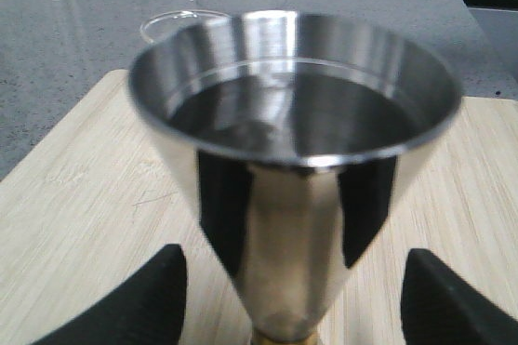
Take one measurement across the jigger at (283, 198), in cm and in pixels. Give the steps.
Physical span ≈ 3.8 cm
Edge pixels: (202, 229), (434, 141)
Span in the image = sqrt((434 - 202)^2 + (229 - 141)^2) = 248 px
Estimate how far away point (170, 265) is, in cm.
9.8
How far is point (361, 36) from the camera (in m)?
0.088
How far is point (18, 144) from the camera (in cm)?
27.5
